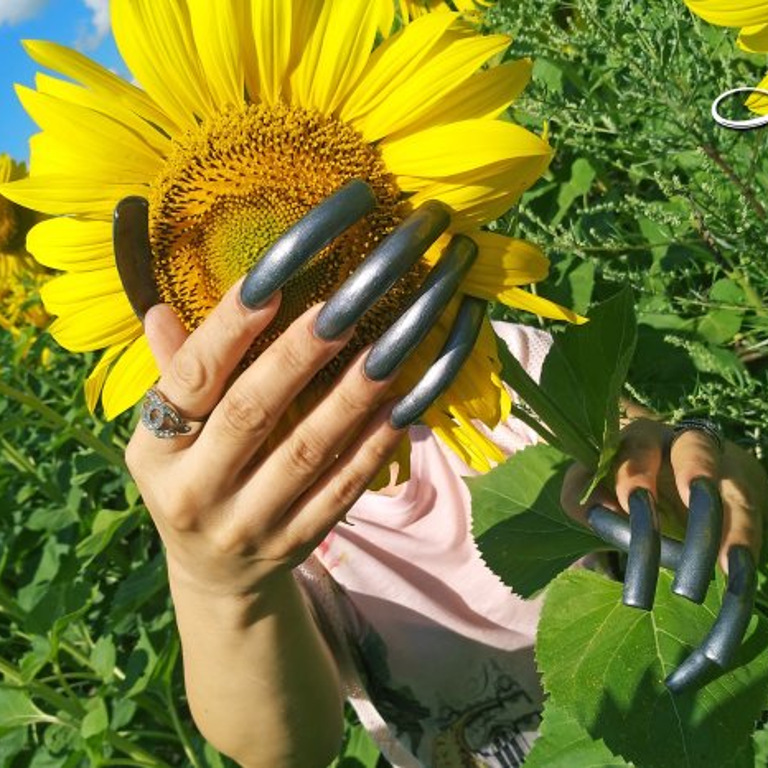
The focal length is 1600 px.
> Tell me the width of the sunflower center at column 259, row 206 in the real world.
128 mm
> I'd like to know the distance between the green leaf at column 594, row 371 and the sunflower center at column 259, row 206.
170 mm
